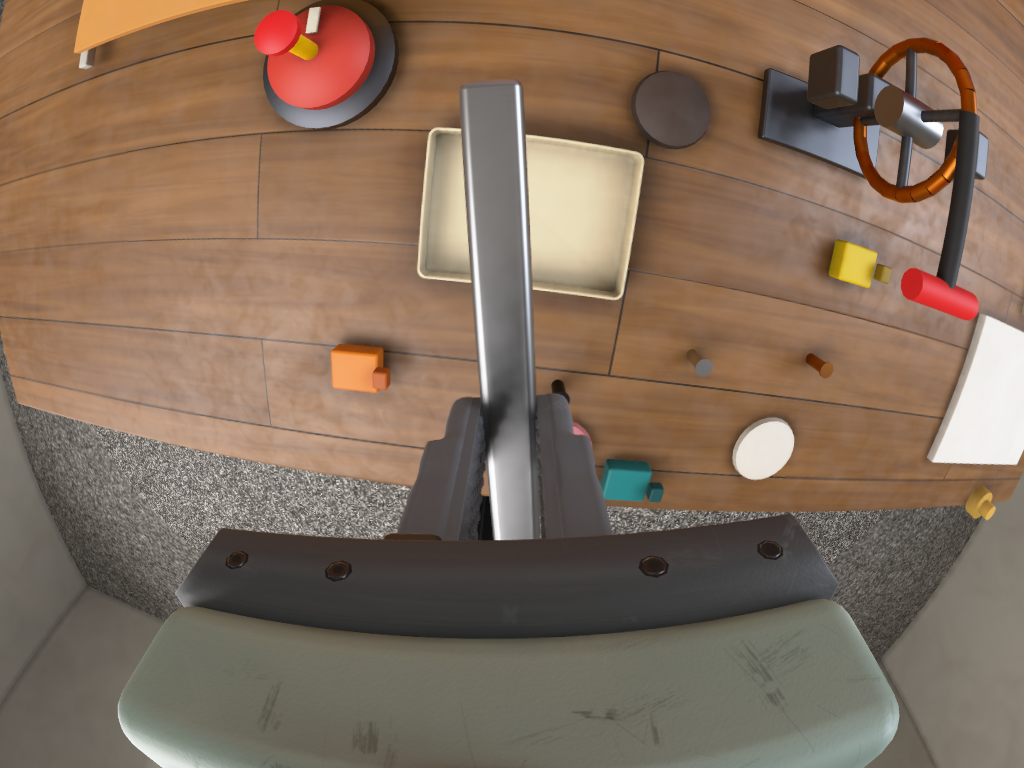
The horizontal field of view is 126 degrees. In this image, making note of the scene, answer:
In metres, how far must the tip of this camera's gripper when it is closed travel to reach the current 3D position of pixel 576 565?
0.097

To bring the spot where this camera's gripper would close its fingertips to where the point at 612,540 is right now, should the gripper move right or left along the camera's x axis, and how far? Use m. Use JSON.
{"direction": "right", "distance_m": 0.017}

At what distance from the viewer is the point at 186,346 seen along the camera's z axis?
0.548 meters

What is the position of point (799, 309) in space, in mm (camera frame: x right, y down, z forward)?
(368, -95, 515)

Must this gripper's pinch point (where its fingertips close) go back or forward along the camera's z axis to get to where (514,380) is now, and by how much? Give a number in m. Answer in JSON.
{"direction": "back", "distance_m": 0.019}

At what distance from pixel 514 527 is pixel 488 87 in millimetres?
146

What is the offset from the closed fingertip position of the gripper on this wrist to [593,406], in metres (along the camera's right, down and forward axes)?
(0.102, 0.015, 0.410)

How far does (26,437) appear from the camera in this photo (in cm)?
167.8

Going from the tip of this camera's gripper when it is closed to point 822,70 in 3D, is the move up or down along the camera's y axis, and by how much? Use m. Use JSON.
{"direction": "up", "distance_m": 0.276}

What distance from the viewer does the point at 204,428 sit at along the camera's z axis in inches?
23.66

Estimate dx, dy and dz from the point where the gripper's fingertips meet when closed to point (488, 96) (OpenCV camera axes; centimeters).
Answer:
(-0.6, -9.1, -5.2)

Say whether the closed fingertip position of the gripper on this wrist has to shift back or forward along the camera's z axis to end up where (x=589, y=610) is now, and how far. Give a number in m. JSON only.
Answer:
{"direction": "back", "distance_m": 0.103}

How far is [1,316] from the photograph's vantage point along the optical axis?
52.3 centimetres

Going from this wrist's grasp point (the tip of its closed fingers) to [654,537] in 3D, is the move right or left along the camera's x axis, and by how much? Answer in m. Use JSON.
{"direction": "right", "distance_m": 0.024}

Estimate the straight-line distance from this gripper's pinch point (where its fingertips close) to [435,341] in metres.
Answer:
0.395

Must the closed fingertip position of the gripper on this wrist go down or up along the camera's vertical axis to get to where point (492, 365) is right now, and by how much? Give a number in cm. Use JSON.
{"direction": "up", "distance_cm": 1.8}

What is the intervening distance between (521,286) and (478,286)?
0.012m

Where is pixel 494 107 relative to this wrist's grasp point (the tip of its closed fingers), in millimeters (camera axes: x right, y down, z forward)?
(-4, -88, -51)

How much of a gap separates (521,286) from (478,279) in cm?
1.3

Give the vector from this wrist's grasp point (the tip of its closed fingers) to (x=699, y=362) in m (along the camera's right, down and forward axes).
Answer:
(0.214, -0.037, 0.339)
